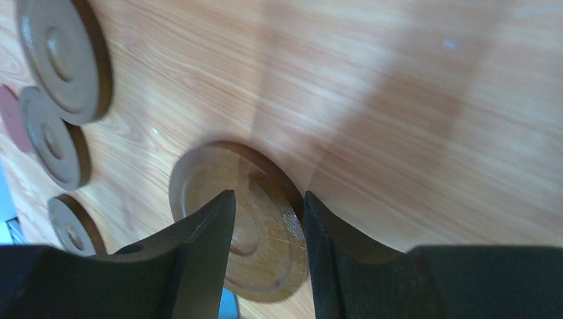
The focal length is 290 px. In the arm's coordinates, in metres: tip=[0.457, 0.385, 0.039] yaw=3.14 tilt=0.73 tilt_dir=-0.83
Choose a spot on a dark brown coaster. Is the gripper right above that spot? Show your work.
Dark brown coaster: pixel (57, 139)
Spot straight below the gripper: (273, 191)
Offset right in the picture ≈ -0.255 m
Offset up in the picture ≈ -0.010 m, ignoring height (the point only appears above the landing spot because of the viewpoint)
Picture right, in the arm's axes = (cos(yaw), sin(yaw)) = (cos(3.14), sin(3.14)) = (-1.000, 0.002)
Picture up, in the arm's axes = (-sin(yaw), cos(yaw)) = (-0.002, -1.000)
Move = offset right × picture right + offset up × picture up = -0.255 × (-1.000, 0.002) + (-0.010) × (-0.002, -1.000) = (0.255, 0.009) m
Goal = tip + move = (0.457, 0.385) + (0.255, 0.009) = (0.712, 0.394) m
Distance to move = √(0.255² + 0.009²) = 0.255 m
Lined up (within 0.02 m)? 0.255 ≥ 0.02, so no
